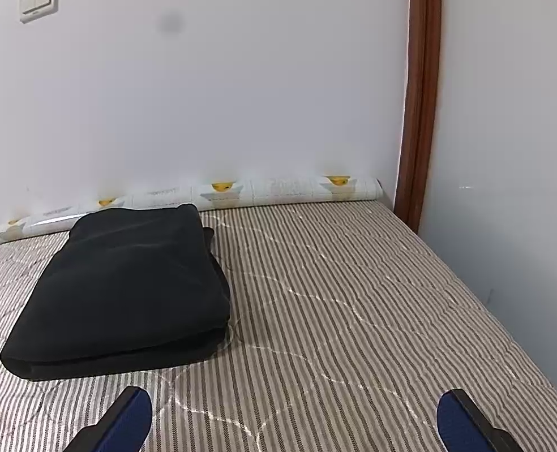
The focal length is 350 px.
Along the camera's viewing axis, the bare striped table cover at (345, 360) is 14 inches out.
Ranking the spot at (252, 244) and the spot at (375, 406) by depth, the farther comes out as the spot at (252, 244).
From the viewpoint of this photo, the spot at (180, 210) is 21 inches away.
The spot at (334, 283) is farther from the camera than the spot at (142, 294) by 5 inches.
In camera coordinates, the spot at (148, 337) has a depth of 12 inches.
